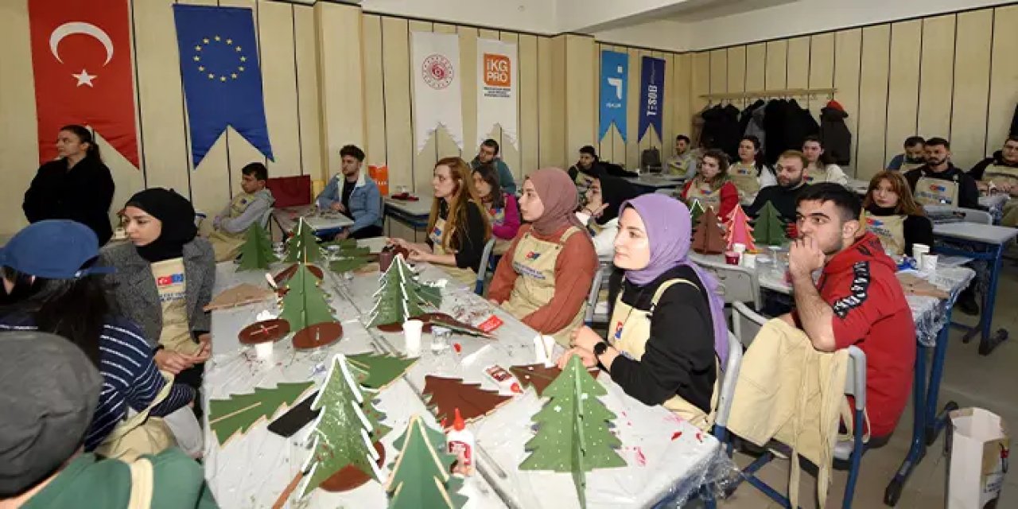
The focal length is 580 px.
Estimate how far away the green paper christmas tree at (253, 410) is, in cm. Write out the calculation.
Endpoints: (212, 432), (312, 381)
Physical span ≈ 33.6 cm
Span in pixels = sqrt((312 - 212)^2 + (432 - 381)^2) = 112 px
Distance from the camera = focal length * physical span / span in pixels = 580 * 33.6 / 112 = 174.0 cm
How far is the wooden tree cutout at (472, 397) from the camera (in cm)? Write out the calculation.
Endpoints: (422, 390), (509, 399)
Physical span ≈ 26.5 cm
Span in pixels = sqrt((509 - 422)^2 + (399 - 390)^2) = 87 px
Distance from the camera = focal length * physical span / span in pixels = 580 * 26.5 / 87 = 176.7 cm
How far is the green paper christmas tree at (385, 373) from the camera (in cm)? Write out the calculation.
Endpoints: (345, 355), (415, 361)
Physical span ≈ 24.0 cm
Span in pixels = sqrt((415 - 345)^2 + (361 - 355)^2) = 70 px
Distance from the camera = focal length * physical span / span in pixels = 580 * 24.0 / 70 = 198.9 cm
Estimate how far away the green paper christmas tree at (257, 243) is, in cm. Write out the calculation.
Endpoints: (256, 222), (256, 269)
Physical span ≈ 28.2 cm
Span in pixels = 269 - 222 = 47 px
Distance from the camera = focal length * physical span / span in pixels = 580 * 28.2 / 47 = 348.0 cm
